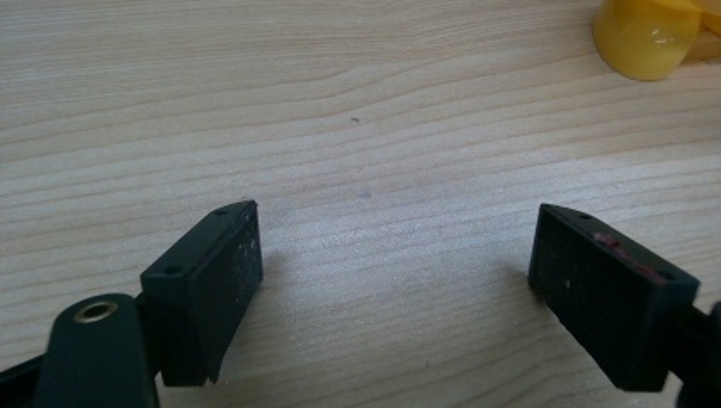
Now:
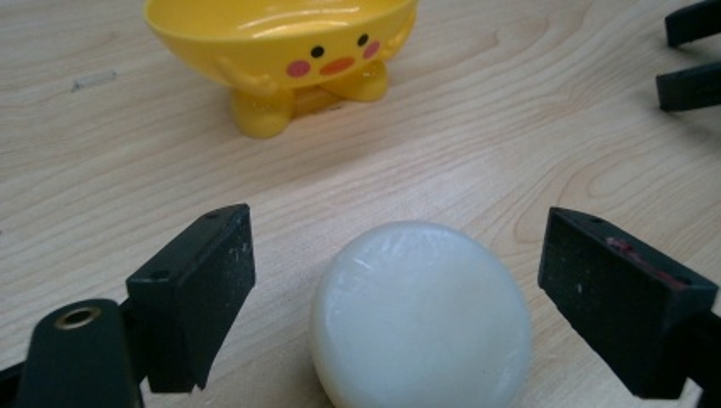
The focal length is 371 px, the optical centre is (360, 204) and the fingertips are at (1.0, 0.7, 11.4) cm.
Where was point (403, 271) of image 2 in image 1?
out of view
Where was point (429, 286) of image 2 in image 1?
out of view
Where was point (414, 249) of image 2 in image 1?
out of view
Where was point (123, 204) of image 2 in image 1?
[482, 121]
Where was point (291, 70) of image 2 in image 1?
out of view
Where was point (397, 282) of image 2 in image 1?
out of view
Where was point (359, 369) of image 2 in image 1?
out of view
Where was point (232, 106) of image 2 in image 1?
[601, 32]
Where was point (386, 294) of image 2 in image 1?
out of view
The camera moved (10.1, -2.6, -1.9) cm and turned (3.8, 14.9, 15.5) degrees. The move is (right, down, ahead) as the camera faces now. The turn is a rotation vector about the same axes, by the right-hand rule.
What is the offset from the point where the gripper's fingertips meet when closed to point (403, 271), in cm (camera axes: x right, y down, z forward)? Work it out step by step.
Same point in image 1: out of view, so can't triangulate
Depth by eye ≈ 11.5 cm
Right of the camera = (x - centre x) * depth / focal length = (403 - 360) * 11.5 / 371 = 1.3 cm
Down from the camera = (y - centre y) * depth / focal length = (271 - 204) * 11.5 / 371 = 2.1 cm
From the fingertips = (right, down, depth) - fingertips = (1.3, 2.1, 11.5) - (1.0, 0.7, 11.4) = (0.3, 1.4, 0.1) cm
Between the fingers? maybe
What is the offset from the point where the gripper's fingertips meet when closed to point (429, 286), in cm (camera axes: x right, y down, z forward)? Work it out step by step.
Same point in image 1: out of view, so can't triangulate
Depth by eye ≈ 11.2 cm
Right of the camera = (x - centre x) * depth / focal length = (429 - 360) * 11.2 / 371 = 2.1 cm
Down from the camera = (y - centre y) * depth / focal length = (286 - 204) * 11.2 / 371 = 2.5 cm
From the fingertips = (right, down, depth) - fingertips = (2.1, 2.5, 11.2) - (1.0, 0.7, 11.4) = (1.1, 1.8, -0.2) cm
Between the fingers? maybe
